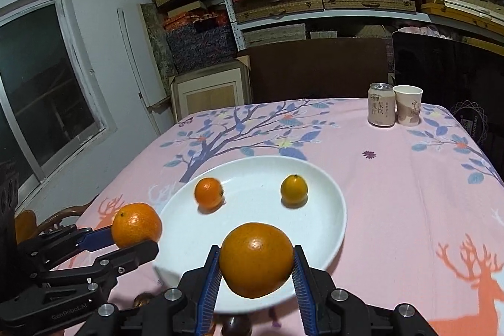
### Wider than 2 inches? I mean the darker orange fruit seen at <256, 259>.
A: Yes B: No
B

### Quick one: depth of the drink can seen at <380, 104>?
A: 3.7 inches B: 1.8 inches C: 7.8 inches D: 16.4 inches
D

